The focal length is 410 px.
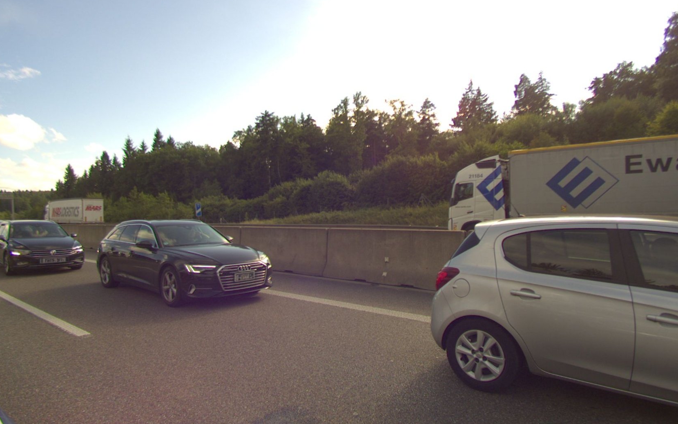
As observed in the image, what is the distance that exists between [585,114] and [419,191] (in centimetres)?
2883

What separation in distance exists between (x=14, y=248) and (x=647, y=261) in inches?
515

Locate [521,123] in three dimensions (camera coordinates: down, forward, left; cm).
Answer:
(-1087, 5293, -2311)

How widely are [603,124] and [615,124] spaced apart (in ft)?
4.71

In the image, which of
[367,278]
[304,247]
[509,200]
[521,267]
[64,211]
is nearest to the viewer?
[521,267]

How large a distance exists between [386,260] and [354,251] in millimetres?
947

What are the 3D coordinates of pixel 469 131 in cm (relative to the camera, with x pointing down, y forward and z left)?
(-1260, 6640, -2080)

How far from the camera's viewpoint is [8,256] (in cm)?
1052

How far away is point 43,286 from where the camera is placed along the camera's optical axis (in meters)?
9.05

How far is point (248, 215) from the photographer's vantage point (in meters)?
58.4

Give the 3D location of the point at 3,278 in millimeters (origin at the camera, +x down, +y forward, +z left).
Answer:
(1729, 10517, 9039)

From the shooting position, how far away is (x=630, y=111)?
47.3 metres

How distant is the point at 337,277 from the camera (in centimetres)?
964

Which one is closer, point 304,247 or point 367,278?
point 367,278

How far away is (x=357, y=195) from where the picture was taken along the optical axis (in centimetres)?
4763

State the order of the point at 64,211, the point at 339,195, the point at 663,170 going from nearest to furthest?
the point at 663,170 < the point at 339,195 < the point at 64,211

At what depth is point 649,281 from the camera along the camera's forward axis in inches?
114

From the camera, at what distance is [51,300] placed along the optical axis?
7.36 m

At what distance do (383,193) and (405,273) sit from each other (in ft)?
112

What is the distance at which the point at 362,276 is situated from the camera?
924 centimetres

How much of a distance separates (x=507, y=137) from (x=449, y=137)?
875 cm

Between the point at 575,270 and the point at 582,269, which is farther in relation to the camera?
the point at 582,269

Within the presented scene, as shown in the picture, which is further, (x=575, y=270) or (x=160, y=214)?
(x=160, y=214)
